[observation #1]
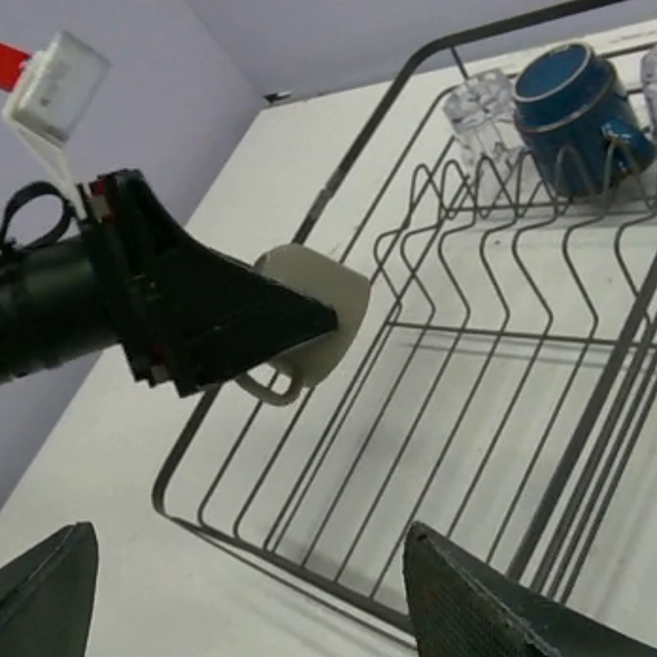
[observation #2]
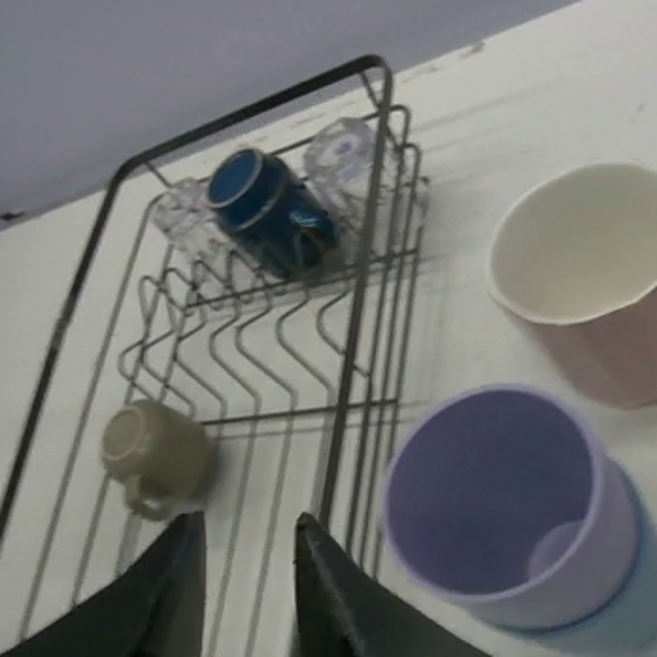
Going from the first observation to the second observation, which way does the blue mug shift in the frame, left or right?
left

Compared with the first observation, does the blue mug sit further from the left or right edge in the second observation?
right

